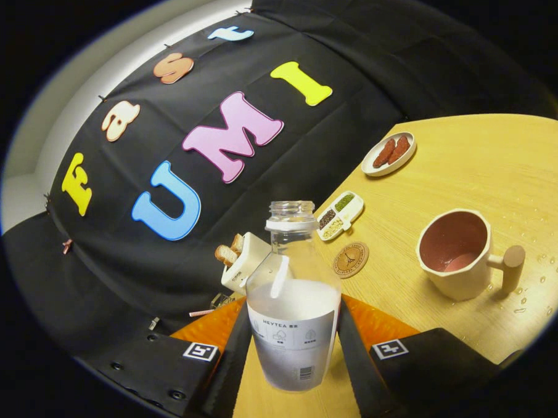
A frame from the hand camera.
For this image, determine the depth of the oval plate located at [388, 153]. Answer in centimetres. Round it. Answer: About 57 centimetres from the camera.
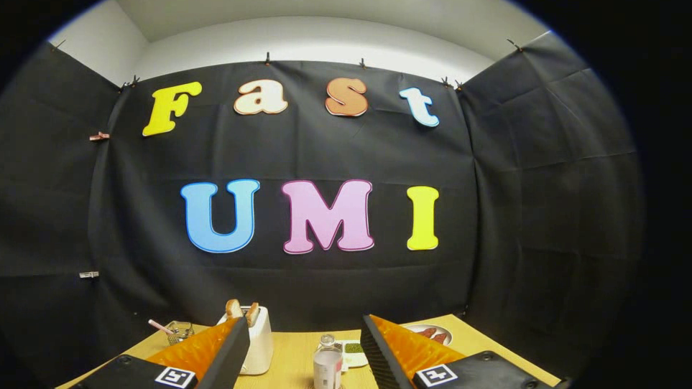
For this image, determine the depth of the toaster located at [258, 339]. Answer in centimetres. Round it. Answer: About 42 centimetres from the camera.
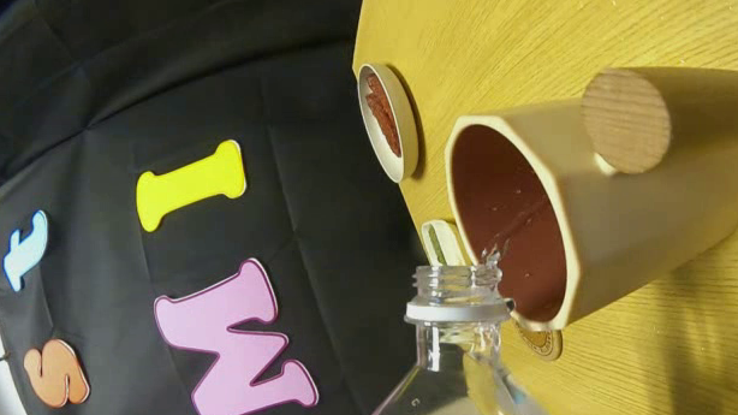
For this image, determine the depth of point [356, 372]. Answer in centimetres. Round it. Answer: About 73 centimetres from the camera.
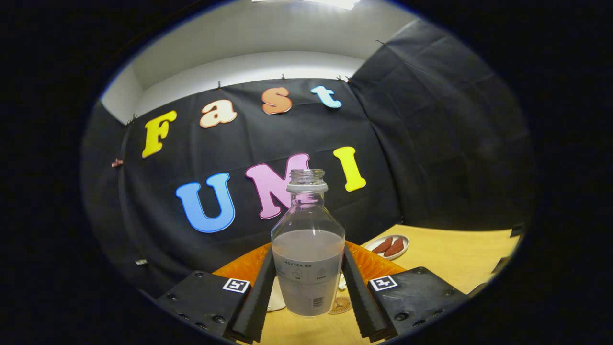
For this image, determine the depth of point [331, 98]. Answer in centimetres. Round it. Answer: About 107 centimetres from the camera.
